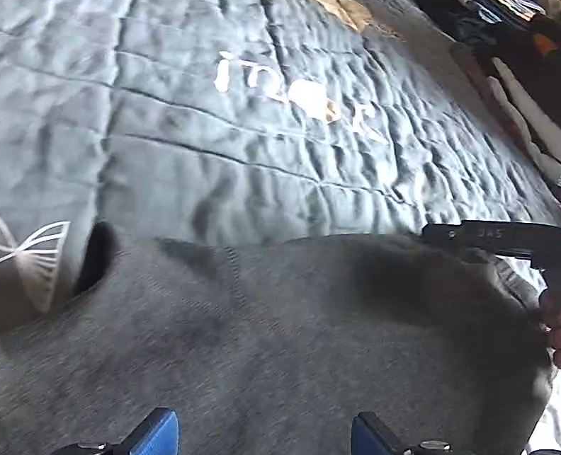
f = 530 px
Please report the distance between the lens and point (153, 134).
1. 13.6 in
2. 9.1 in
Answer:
1
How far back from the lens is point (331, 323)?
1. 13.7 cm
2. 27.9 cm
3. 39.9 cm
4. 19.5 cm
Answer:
2
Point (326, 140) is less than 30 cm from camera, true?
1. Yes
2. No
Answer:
2
